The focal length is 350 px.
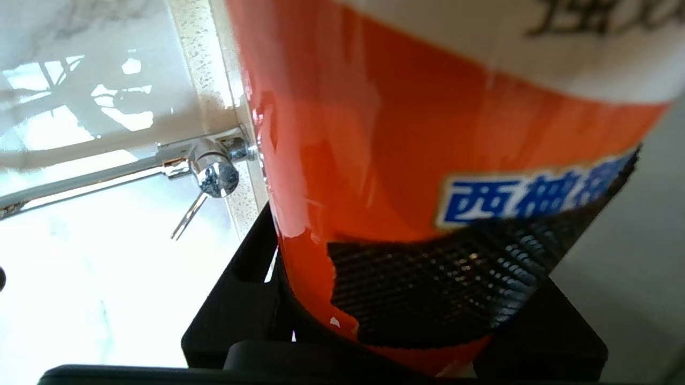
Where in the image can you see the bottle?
(406,133)

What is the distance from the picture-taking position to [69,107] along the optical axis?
1.288 ft

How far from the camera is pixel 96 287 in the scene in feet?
1.71

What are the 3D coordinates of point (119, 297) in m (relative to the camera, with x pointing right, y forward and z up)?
(-0.355, 0.549, -0.160)

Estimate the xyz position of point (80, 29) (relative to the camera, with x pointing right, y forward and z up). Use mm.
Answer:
(-276, 364, 176)

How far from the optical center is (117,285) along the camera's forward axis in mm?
537

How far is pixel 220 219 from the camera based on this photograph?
55.9cm

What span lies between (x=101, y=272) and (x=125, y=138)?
222 millimetres

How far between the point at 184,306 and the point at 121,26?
0.45 metres

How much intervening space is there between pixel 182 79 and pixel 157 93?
0.03 m

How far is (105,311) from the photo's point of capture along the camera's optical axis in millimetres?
549

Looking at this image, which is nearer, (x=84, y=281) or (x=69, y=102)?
(x=69, y=102)

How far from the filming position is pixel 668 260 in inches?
10.30

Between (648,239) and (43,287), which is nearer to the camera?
(648,239)

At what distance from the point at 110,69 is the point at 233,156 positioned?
164 mm

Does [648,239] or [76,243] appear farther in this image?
[76,243]

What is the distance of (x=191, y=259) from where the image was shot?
0.57 m

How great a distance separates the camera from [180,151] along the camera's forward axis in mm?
418
